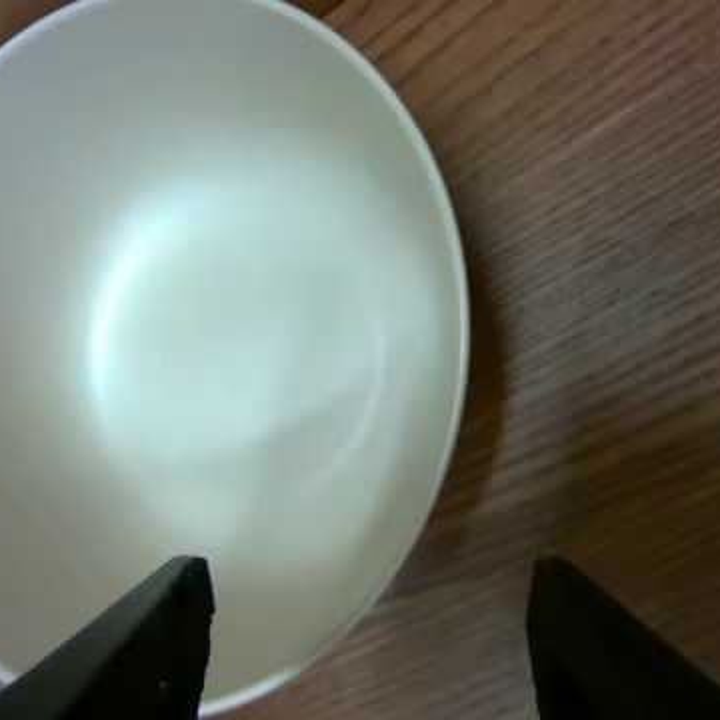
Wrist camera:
lateral correction for the bowl at x=161, y=359: left
approach-axis distance from the fingertips to the bowl at x=161, y=359 (inches): 4.9
